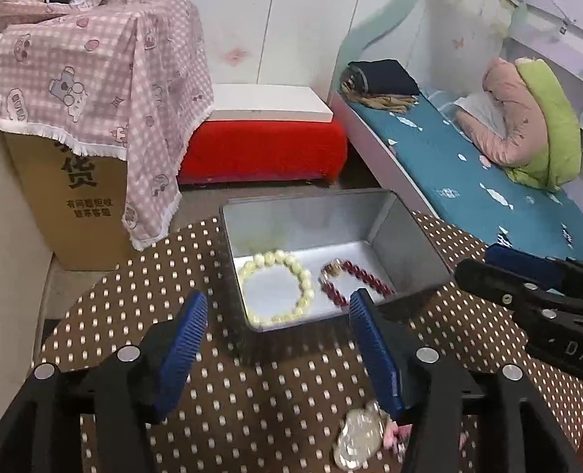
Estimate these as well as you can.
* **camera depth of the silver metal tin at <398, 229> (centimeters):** 24.5
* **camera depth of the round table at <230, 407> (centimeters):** 17.5
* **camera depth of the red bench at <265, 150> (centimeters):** 123.4
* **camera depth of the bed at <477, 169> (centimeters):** 110.1
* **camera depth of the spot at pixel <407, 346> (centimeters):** 8.4
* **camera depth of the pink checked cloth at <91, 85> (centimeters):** 47.2
